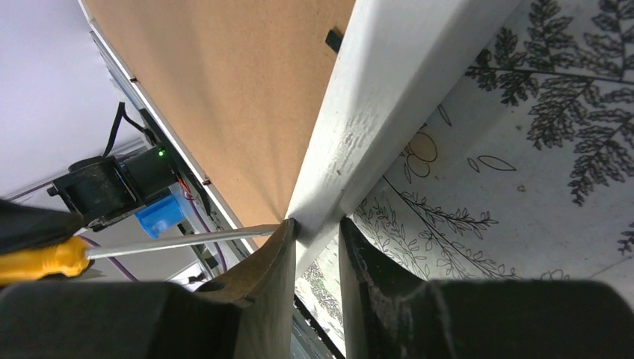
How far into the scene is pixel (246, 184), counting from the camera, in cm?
About 19.1 centimeters.
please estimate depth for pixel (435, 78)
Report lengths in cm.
Around 6.5 centimeters.
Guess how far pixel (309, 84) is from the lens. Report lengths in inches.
Close to 3.5 inches.
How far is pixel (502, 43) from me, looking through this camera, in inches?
I'd say 2.6 inches.
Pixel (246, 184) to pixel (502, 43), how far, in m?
Approximately 0.152 meters.
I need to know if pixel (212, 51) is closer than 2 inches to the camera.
no
